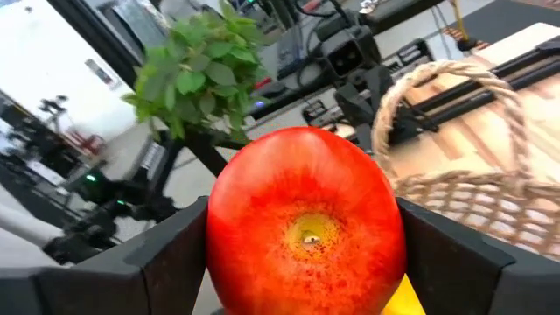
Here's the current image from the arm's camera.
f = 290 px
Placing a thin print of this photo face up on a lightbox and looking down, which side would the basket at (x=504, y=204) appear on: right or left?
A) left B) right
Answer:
B
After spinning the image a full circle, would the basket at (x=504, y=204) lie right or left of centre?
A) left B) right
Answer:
B
